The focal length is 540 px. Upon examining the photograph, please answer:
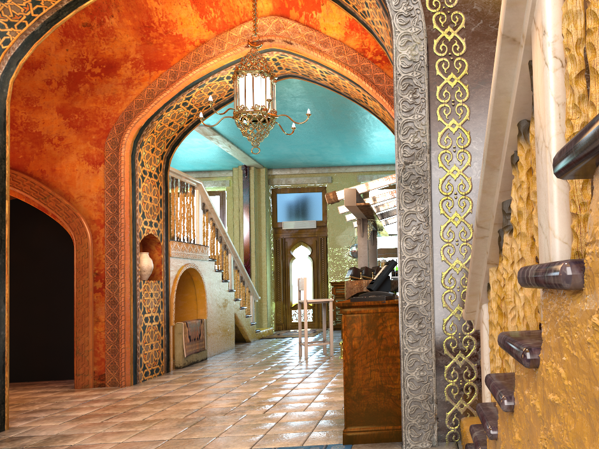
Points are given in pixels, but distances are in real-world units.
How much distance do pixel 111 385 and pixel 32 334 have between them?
1.87 metres

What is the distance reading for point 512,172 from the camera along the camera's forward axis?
187 centimetres

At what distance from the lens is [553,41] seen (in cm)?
127

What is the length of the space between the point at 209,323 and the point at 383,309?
22.3 ft

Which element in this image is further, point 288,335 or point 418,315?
point 288,335

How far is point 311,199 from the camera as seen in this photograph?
51.0ft

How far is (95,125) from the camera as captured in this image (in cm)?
806

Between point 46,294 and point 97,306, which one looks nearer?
point 97,306

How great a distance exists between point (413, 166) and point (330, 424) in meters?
2.27

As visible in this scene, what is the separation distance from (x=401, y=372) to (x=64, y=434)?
10.1ft

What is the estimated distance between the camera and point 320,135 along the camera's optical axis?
12.2 meters

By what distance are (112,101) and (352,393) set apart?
18.7ft

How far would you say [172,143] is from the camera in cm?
887

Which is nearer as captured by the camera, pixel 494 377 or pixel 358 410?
pixel 494 377

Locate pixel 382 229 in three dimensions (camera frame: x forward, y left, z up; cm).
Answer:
(1165, -174, -10)

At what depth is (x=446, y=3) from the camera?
4004mm

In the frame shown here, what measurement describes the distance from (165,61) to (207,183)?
26.5 feet

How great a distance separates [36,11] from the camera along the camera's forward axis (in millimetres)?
5650

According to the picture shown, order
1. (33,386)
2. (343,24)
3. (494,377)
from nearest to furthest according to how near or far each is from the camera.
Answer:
(494,377)
(343,24)
(33,386)

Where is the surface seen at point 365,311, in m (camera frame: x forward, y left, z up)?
(3.96, -0.48, -0.63)

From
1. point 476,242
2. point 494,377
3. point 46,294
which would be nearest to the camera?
point 494,377

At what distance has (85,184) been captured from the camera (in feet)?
26.3

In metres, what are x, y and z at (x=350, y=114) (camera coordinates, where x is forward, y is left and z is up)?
(10.71, -0.94, 2.11)
